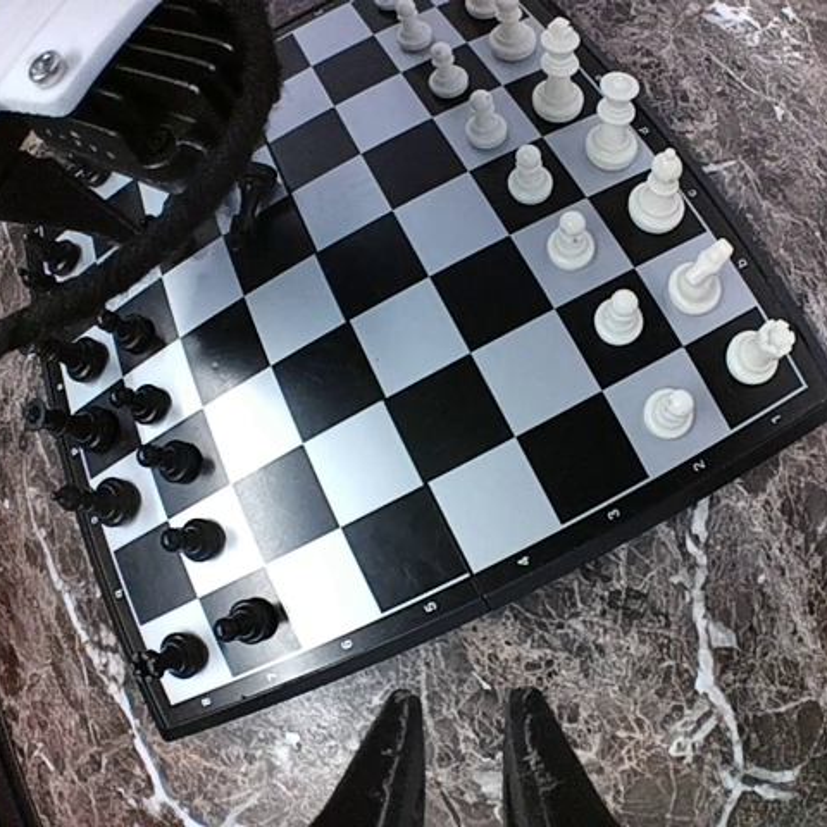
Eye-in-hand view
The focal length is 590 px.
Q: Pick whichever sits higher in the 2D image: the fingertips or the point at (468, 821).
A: The fingertips.
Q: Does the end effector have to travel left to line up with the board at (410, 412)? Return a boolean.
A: True
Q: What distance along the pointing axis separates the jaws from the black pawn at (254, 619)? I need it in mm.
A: Roughly 73 millimetres.
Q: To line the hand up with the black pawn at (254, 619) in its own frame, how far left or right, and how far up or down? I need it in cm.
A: Left 7.0 centimetres, down 5.3 centimetres.
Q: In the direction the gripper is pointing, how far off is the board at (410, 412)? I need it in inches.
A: Roughly 4.5 inches.
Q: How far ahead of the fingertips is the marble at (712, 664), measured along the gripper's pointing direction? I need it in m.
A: Roughly 0.064 metres.
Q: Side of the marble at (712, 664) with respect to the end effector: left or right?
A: Right.
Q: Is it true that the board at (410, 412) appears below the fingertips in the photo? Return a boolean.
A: False.
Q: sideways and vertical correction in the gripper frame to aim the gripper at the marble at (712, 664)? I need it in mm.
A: Right 87 millimetres, down 68 millimetres.
